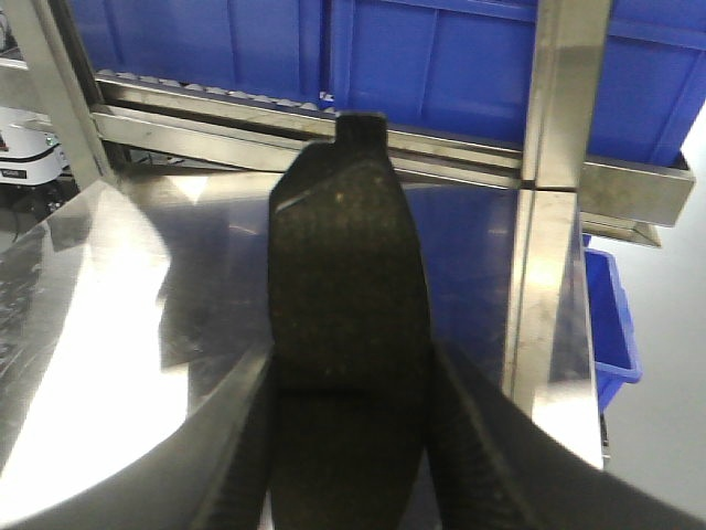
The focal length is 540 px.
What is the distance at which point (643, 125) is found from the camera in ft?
2.184

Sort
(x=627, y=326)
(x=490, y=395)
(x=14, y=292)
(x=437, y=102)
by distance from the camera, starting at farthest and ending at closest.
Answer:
(x=627, y=326) → (x=437, y=102) → (x=14, y=292) → (x=490, y=395)

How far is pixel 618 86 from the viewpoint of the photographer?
0.646 m

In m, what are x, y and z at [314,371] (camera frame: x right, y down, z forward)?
(-0.008, 0.025, 0.111)

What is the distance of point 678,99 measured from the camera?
0.638 metres

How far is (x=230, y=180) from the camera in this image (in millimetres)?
714

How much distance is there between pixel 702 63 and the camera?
610mm

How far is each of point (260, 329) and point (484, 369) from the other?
0.637ft

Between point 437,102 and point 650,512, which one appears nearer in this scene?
point 650,512

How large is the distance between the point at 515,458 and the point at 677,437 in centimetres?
149.2

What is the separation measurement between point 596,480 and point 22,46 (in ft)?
2.689

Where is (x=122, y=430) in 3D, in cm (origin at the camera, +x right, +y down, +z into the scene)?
(-17.2, 13.7, 41.0)

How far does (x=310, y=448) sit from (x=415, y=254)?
1.85 inches

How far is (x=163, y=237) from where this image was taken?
61.4 cm

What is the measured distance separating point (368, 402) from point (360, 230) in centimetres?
3.6

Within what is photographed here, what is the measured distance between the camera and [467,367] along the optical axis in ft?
0.349

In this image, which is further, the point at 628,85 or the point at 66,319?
the point at 628,85

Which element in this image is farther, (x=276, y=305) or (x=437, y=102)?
(x=437, y=102)

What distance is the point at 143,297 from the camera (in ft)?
1.734

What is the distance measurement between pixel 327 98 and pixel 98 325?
1.497 ft

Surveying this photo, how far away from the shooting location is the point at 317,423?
0.114 meters

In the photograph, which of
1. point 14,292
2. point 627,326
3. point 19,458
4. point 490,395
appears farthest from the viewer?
point 627,326

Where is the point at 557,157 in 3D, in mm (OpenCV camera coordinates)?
(231, -102, 616)
